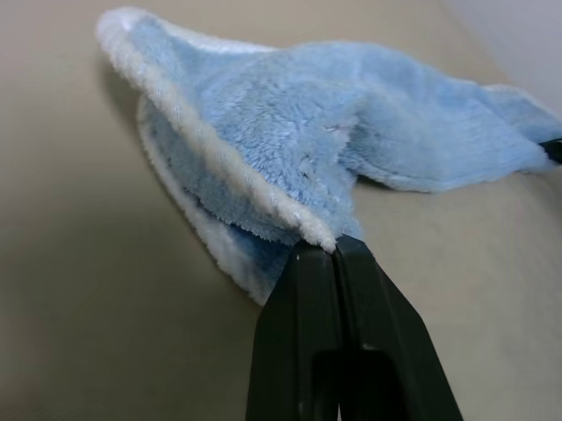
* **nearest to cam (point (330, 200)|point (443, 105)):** Point (330, 200)
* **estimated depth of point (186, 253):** 108 mm
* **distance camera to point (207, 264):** 108 mm
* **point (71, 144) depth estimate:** 113 mm
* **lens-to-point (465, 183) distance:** 217 mm
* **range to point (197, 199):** 108 mm
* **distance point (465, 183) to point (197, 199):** 175 mm
